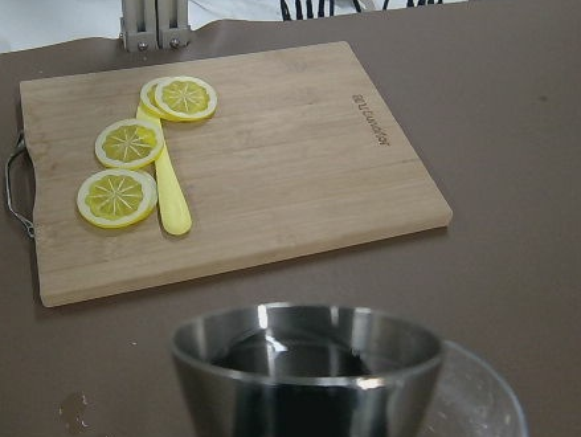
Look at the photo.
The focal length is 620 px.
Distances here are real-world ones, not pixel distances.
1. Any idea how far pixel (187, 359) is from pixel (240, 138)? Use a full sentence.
A straight line from pixel (187, 359) to pixel (240, 138) would be 34 cm long.
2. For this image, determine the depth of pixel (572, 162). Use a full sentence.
In camera coordinates, pixel (572, 162) has a depth of 59 cm.
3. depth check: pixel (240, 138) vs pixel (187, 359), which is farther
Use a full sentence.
Comparing pixel (187, 359) and pixel (240, 138), the more distant object is pixel (240, 138).
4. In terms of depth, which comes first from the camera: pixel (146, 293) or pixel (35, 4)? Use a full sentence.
The nearer to the camera, of pixel (146, 293) and pixel (35, 4), is pixel (146, 293).
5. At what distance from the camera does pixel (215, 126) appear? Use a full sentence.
In this image, the depth of pixel (215, 126) is roughly 54 cm.
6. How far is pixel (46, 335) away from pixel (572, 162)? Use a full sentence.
In the real scene, pixel (46, 335) and pixel (572, 162) are separated by 48 cm, point to point.
